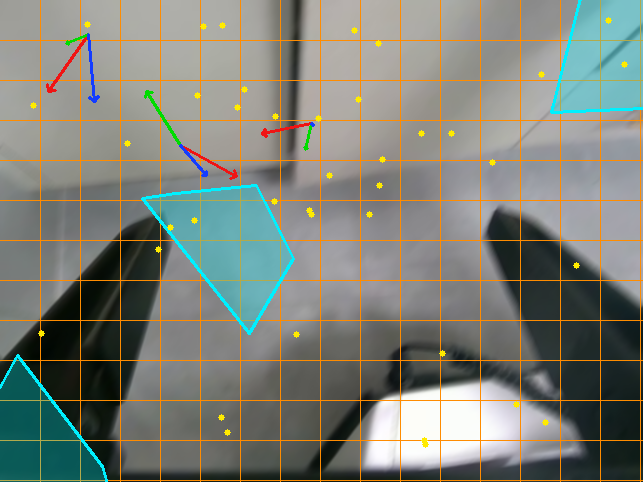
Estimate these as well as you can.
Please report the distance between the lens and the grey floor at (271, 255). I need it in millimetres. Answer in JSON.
{"result_mm": 795}
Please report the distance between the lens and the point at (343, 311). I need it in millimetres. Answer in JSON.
{"result_mm": 775}
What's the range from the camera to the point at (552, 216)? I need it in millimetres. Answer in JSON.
{"result_mm": 867}
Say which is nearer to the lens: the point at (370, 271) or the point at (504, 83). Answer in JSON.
{"result": "point at (504, 83)"}
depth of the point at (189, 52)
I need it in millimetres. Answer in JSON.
{"result_mm": 438}
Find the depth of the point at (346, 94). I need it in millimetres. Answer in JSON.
{"result_mm": 544}
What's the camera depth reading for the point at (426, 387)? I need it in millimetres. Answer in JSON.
{"result_mm": 541}
